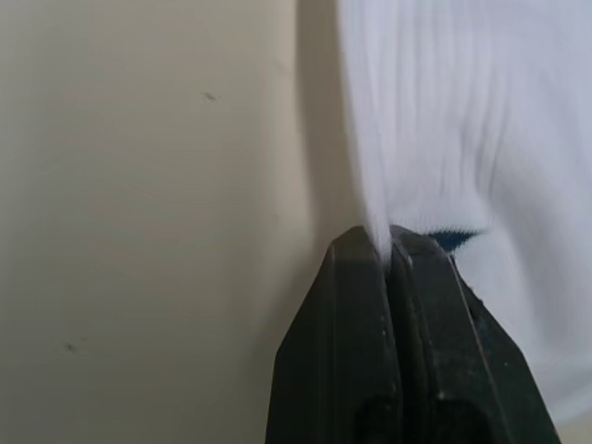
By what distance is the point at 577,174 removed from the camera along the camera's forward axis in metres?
0.103

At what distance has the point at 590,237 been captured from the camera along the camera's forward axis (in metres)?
0.102

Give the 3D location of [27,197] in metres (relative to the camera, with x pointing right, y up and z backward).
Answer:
(-0.052, 0.005, -0.099)

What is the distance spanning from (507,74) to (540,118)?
0.039ft

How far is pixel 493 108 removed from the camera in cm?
10.1

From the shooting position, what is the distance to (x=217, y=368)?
0.313 feet

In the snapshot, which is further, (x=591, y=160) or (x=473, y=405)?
(x=591, y=160)

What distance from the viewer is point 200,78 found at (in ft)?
0.353

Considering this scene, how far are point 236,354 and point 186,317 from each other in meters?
0.012

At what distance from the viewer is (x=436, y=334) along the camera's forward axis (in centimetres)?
6.3

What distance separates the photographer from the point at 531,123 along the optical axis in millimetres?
101

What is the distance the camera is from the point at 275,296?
0.327 ft

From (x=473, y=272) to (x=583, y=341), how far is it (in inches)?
1.10

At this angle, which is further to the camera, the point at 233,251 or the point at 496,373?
the point at 233,251

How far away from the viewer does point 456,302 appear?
2.66 inches

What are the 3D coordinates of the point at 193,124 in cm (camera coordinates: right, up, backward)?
(-2.1, 2.0, -10.6)

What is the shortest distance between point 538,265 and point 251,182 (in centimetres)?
6.3

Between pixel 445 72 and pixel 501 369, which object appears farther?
pixel 445 72

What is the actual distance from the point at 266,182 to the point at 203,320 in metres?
0.030

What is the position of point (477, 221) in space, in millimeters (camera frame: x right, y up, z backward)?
(38, 0, -103)

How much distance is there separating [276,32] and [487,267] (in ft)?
0.226
